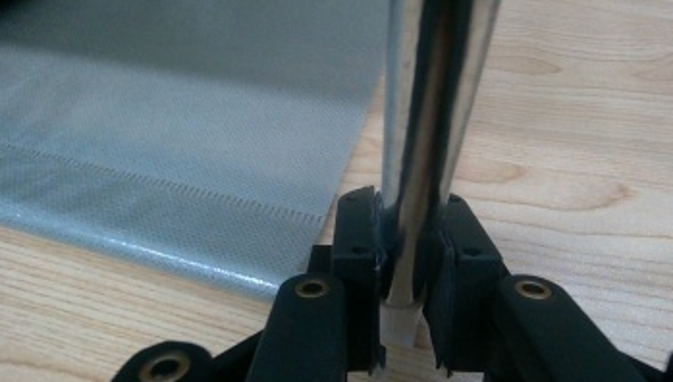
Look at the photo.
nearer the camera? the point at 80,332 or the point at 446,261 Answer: The point at 446,261
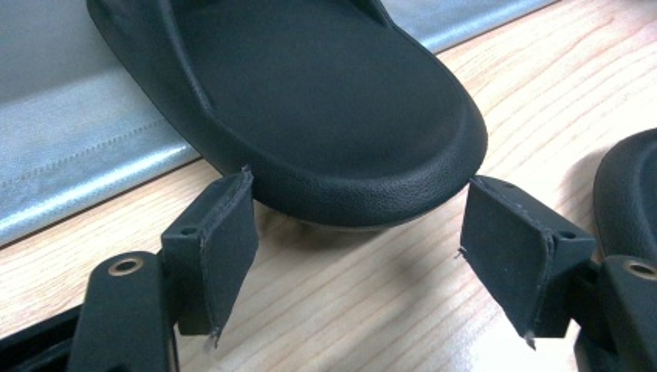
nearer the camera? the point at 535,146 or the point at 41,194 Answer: The point at 41,194
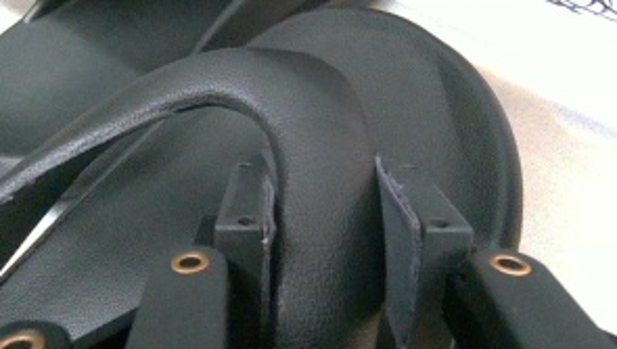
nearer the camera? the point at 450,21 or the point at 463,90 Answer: The point at 463,90
